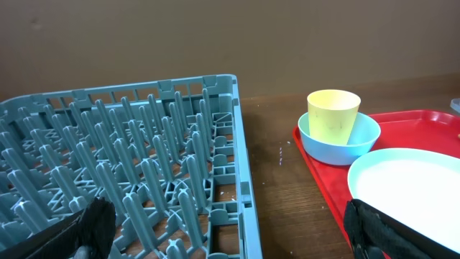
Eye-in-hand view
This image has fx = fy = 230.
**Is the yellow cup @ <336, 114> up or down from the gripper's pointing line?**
down

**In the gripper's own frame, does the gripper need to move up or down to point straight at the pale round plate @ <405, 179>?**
down

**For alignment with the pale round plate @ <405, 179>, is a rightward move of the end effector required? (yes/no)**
yes

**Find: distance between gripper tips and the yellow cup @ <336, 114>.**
about 287 millimetres

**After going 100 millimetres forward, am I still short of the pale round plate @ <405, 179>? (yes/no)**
yes

